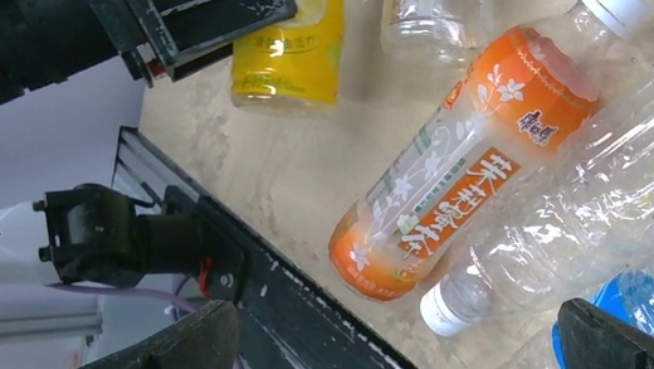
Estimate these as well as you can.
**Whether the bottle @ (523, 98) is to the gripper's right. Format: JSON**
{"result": true}

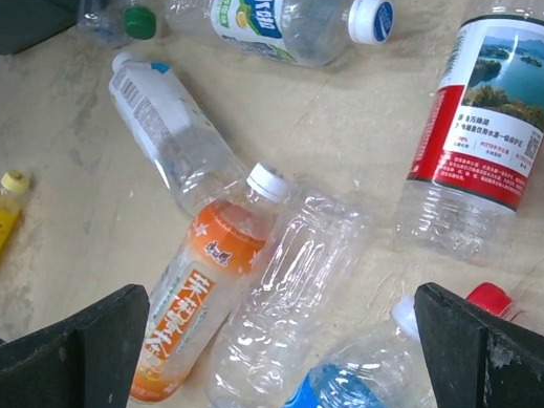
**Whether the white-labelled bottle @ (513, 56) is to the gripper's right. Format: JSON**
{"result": true}

